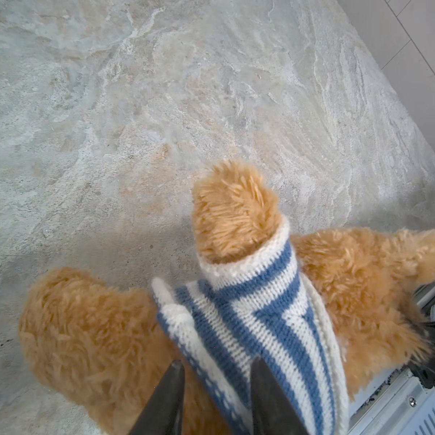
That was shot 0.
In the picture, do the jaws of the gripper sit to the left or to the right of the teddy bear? left
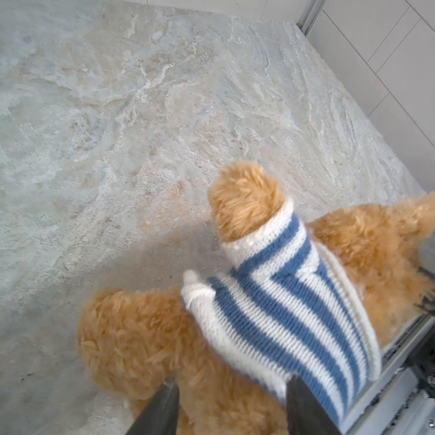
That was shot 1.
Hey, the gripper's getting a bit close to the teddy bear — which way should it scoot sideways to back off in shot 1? right
